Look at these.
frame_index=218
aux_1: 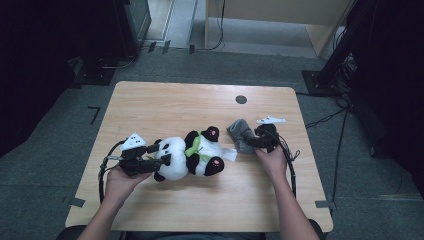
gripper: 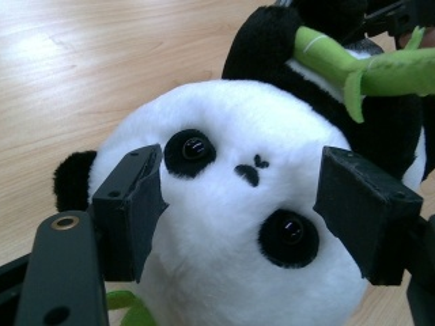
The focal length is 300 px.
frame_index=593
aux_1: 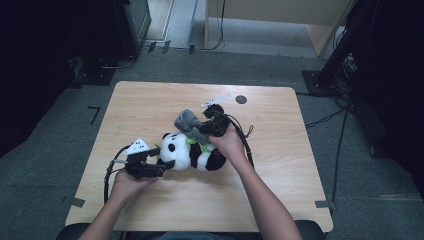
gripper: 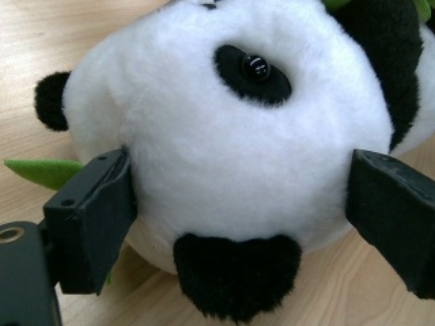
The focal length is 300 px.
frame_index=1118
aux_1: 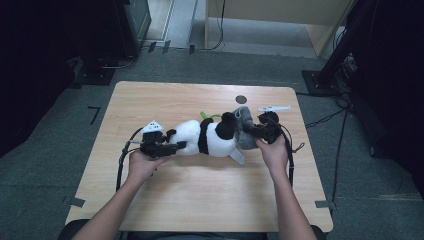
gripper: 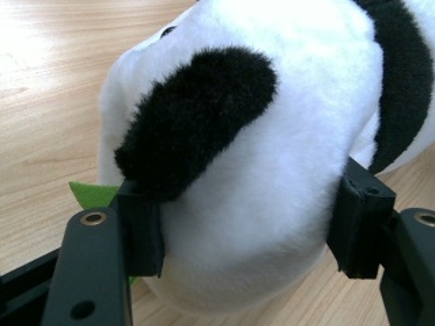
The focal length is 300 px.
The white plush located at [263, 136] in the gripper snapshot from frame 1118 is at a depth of 7.7 cm.
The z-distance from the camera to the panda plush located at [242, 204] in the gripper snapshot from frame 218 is 12.6 cm.
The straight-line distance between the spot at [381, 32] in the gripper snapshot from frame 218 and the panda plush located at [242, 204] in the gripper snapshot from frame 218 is 26.3 cm.
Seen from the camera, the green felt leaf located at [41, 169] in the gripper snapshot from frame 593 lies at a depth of 11.6 cm.
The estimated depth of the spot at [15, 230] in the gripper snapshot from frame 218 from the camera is 17.1 cm.
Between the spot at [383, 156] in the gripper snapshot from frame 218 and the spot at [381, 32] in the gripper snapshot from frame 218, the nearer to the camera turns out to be the spot at [383, 156] in the gripper snapshot from frame 218.
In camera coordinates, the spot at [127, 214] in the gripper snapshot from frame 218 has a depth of 6.9 cm.
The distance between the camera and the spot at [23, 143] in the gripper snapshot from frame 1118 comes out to 17.2 cm.
